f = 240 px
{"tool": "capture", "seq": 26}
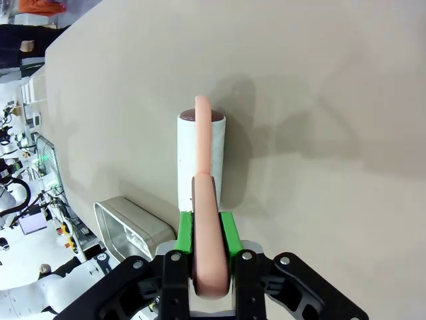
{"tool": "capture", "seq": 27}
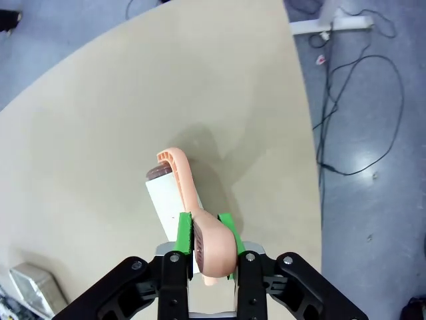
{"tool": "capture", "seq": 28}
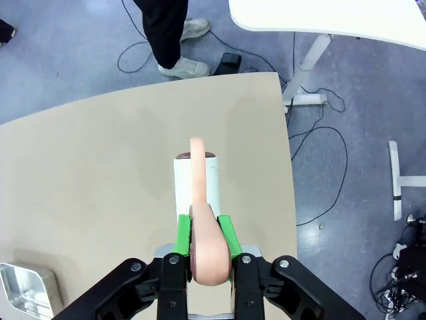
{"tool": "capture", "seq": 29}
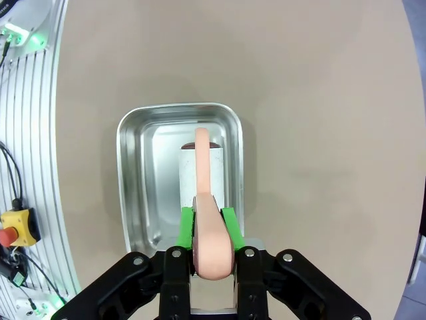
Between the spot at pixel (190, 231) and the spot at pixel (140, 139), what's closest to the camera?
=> spot at pixel (190, 231)
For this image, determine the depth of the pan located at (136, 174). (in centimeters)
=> 27.9
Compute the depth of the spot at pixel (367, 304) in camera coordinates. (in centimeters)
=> 31.9
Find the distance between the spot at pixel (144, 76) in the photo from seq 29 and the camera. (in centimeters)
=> 28.1
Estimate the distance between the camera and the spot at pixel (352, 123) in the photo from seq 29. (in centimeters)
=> 29.3
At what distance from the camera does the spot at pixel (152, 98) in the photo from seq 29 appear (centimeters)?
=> 28.4
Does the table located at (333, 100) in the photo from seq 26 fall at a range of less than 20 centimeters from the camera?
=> Yes
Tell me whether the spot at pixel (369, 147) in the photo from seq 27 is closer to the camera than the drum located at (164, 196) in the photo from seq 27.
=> No
